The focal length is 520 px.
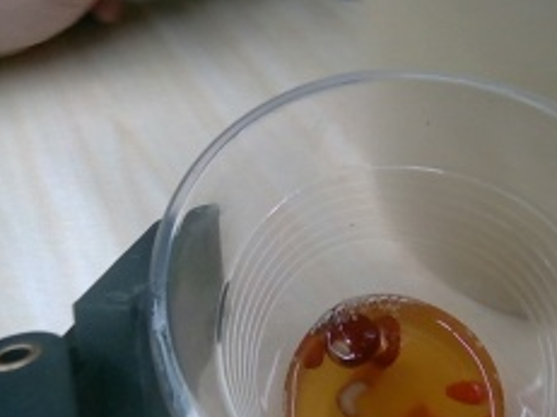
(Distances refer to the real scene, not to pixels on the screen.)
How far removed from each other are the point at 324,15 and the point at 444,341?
0.705 feet

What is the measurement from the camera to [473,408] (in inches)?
3.16

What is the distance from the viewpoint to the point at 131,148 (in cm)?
22.7

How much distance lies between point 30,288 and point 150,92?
0.322ft

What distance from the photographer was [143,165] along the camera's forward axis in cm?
22.2

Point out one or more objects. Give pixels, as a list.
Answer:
- clear plastic cup (427, 312)

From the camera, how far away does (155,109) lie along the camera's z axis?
0.782 feet

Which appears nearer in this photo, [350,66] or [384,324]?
[384,324]

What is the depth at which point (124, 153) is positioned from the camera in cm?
22.6

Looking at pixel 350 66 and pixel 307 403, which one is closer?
pixel 307 403

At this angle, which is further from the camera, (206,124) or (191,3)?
(191,3)

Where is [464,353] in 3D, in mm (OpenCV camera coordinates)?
(31, 24, 84)

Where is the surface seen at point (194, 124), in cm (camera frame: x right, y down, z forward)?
(-3.5, -3.6, 23.1)

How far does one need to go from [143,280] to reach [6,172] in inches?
6.93

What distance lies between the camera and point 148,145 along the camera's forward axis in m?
0.23

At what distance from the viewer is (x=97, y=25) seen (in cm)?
27.5

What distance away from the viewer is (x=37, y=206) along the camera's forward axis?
216 millimetres

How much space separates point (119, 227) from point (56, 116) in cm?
7.0
